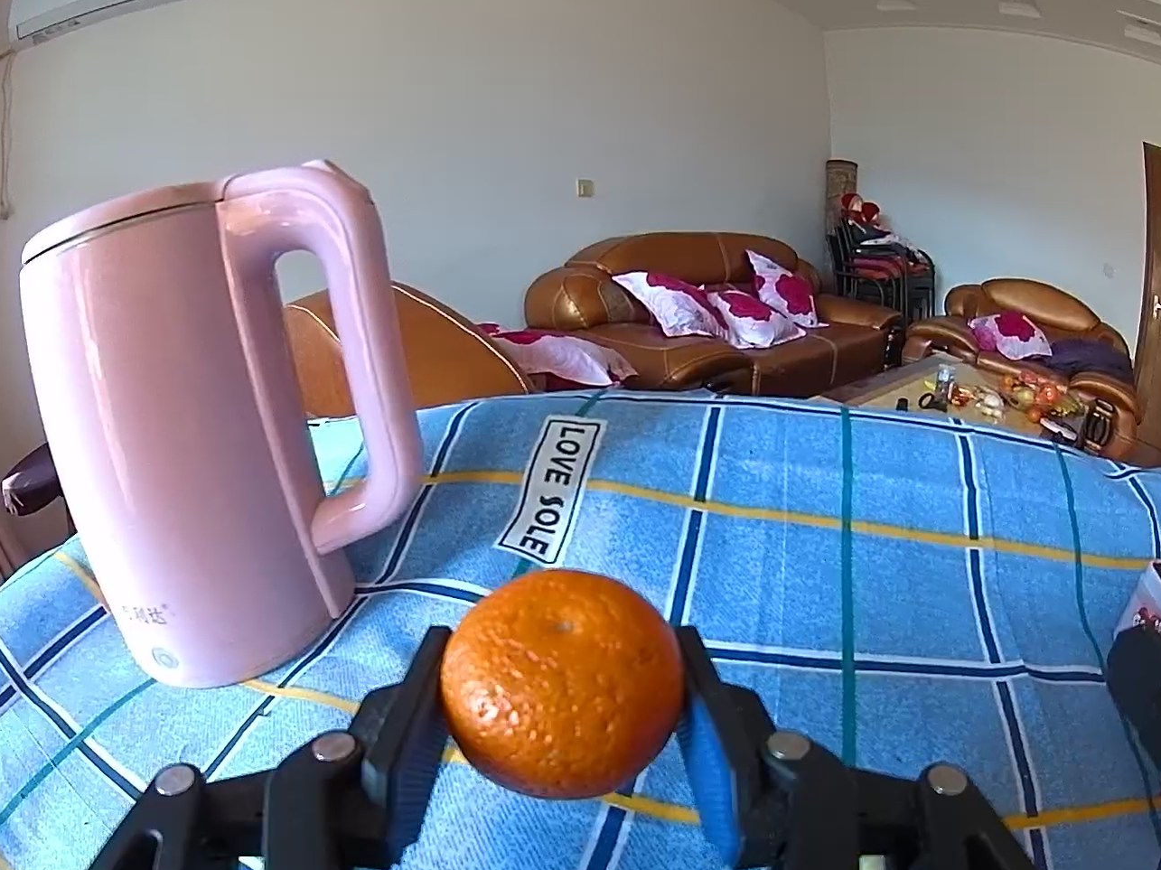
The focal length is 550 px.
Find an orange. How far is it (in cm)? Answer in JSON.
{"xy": [564, 671], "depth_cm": 8.7}
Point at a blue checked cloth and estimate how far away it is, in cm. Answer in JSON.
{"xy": [920, 590], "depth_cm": 22.7}
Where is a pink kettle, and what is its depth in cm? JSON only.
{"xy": [212, 532], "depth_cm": 19.7}
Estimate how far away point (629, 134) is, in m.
2.400
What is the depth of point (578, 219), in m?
2.433
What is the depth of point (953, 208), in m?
2.823
